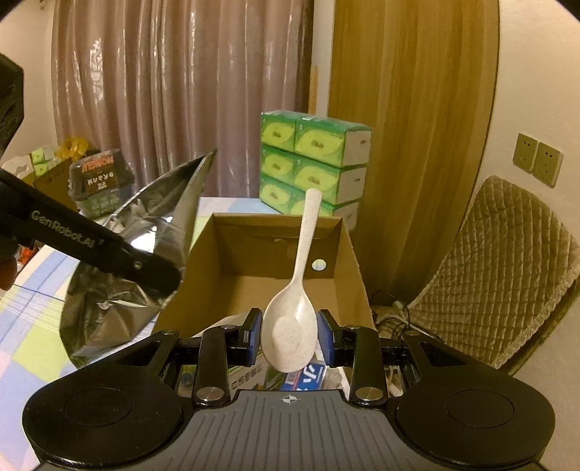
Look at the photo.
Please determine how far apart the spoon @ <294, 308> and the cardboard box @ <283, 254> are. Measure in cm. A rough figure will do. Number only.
33

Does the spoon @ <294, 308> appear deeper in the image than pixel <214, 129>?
no

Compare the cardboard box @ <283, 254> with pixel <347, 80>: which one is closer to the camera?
cardboard box @ <283, 254>

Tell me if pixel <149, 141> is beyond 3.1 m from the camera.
no

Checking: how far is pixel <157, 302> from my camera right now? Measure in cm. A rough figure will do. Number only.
16

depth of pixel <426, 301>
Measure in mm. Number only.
830

